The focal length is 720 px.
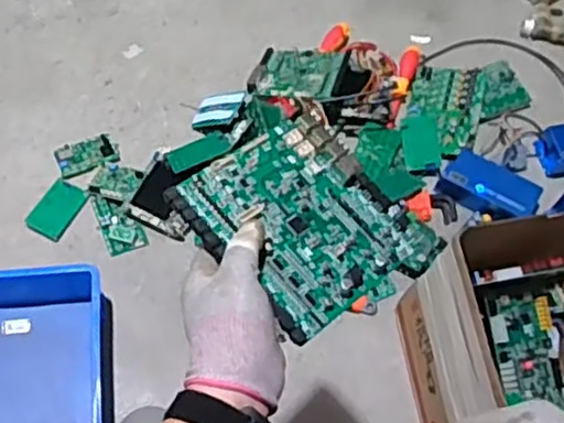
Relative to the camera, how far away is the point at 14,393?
995 mm

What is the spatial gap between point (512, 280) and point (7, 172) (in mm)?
810

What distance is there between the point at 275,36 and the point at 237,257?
98.4 cm

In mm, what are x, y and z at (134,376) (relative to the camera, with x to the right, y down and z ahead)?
(-219, 245, 1038)

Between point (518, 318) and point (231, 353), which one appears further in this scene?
point (518, 318)

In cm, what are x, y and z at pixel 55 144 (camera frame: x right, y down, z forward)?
(-38.7, -11.2, 121.8)

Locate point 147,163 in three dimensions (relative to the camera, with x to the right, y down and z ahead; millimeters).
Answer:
(-229, -79, 1216)

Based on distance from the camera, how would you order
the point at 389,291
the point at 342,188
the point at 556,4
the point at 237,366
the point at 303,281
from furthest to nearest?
1. the point at 556,4
2. the point at 389,291
3. the point at 342,188
4. the point at 303,281
5. the point at 237,366

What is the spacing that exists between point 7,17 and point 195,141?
44.8 cm

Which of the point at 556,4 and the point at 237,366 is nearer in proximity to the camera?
the point at 237,366

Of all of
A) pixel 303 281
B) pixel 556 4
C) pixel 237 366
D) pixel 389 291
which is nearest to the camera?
pixel 237 366

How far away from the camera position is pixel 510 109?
52.38 inches

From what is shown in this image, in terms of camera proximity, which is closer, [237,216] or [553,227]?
[237,216]

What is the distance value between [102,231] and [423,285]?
503mm

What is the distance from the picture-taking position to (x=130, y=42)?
4.420 feet

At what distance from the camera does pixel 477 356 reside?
856 mm

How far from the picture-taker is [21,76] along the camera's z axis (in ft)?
4.233

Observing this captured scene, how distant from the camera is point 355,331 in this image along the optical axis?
3.575 ft

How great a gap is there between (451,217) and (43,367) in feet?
2.288

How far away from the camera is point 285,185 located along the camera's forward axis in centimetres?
58.5

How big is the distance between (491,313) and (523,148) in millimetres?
394

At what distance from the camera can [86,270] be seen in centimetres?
101.0

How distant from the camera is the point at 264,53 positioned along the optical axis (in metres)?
1.329
